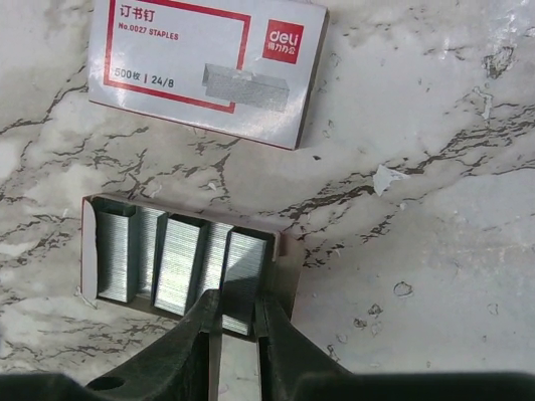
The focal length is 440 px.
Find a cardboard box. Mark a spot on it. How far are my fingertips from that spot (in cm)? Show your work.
Where the fingertips would meet: at (241, 299), depth: about 14.9 cm
Cardboard box: at (205, 64), depth: about 12.7 cm
Forward = object depth - fingertip depth = 12.7 - 14.9 = -2.2 cm
Right of the fingertips: about -1.0 cm
Down from the fingertips: about -7.1 cm
Straight-line distance = sqrt(forward^2 + right^2 + down^2) = sqrt((-2.2)^2 + (-1.0)^2 + (-7.1)^2) = 7.5 cm
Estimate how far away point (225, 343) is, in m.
0.168
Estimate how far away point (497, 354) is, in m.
0.144
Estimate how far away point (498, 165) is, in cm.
12.7
